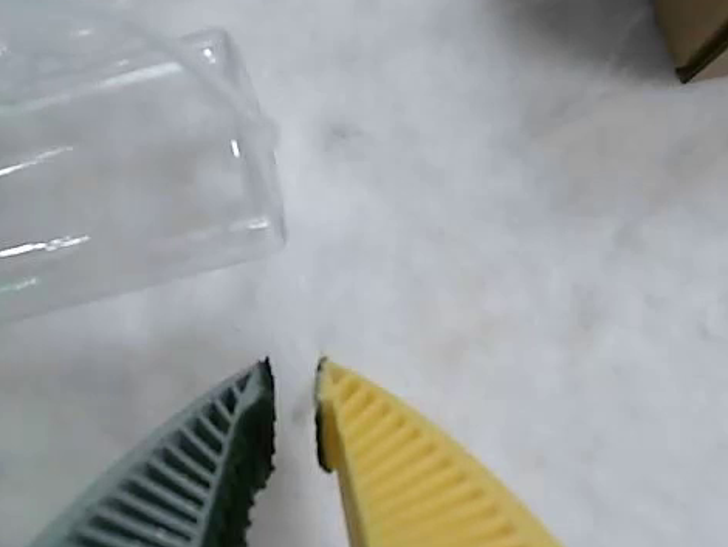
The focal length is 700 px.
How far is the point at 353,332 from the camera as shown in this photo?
0.162m

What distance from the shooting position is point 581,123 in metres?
0.165

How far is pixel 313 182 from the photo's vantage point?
0.549ft

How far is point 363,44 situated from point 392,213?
43 mm

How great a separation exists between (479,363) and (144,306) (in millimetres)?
80

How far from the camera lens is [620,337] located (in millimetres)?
158

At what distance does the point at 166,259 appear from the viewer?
0.166 meters

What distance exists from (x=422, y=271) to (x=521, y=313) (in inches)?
0.94

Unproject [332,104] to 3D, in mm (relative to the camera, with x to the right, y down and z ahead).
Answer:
(-8, -41, 170)

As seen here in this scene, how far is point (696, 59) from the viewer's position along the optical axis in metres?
0.159

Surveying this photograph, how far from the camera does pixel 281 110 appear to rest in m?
0.170

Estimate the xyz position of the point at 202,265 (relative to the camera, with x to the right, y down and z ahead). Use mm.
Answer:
(-39, -2, 165)

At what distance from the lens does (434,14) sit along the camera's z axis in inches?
6.74

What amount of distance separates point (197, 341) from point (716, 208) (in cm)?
12.1

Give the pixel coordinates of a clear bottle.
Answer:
(42, 199)
